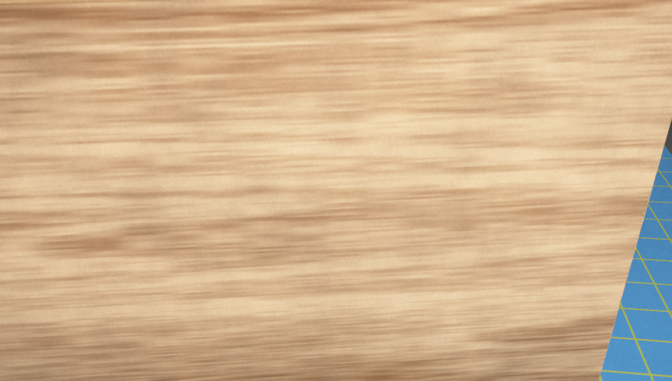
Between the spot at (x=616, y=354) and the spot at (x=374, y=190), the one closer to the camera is the spot at (x=374, y=190).
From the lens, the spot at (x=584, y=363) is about 41.9 centimeters away.
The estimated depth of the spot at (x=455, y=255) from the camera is 36.5 centimeters.
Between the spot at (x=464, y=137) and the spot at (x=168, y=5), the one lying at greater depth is the spot at (x=464, y=137).
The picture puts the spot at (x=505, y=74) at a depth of 31.1 centimeters.
